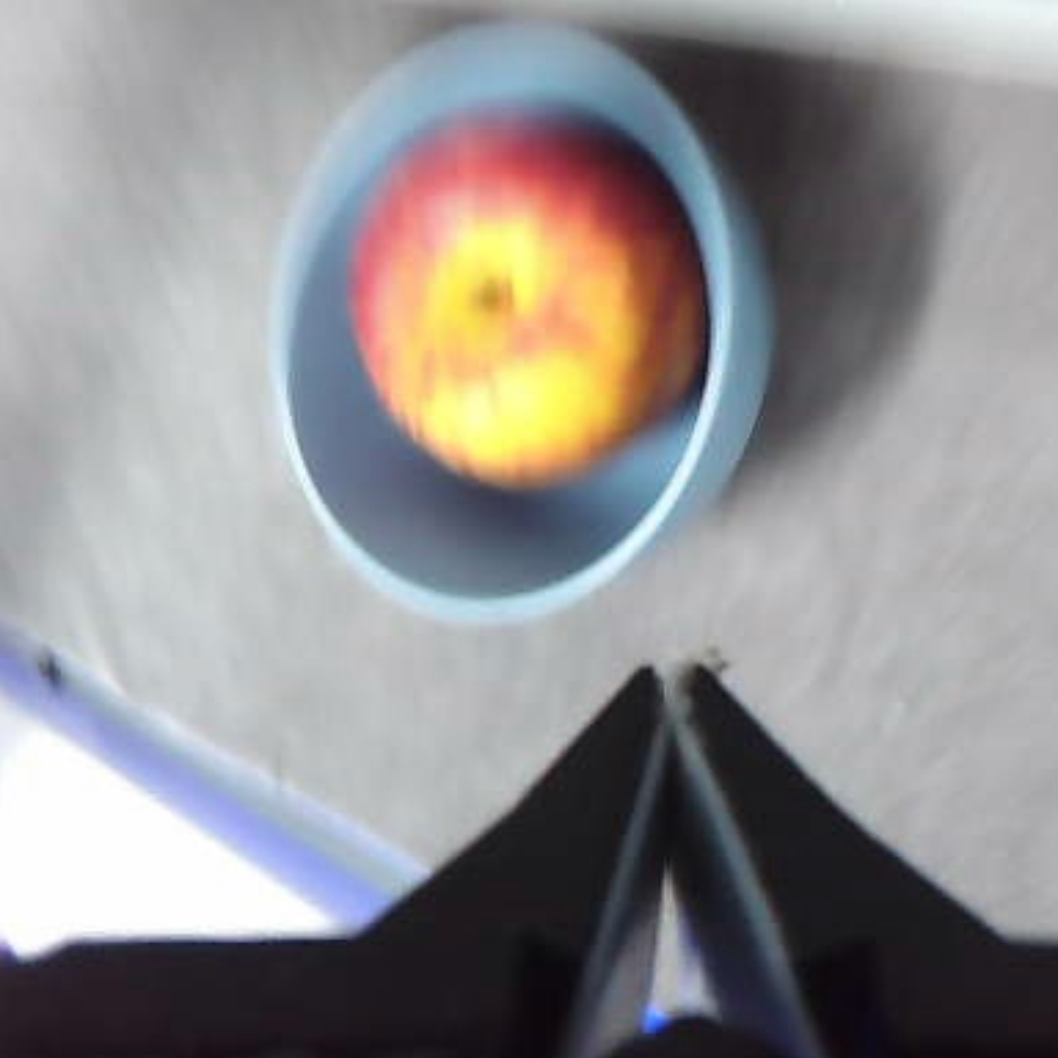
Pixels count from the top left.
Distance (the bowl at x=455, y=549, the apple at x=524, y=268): 2.9 inches
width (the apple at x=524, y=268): 3.0 inches
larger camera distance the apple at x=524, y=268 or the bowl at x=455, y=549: The bowl
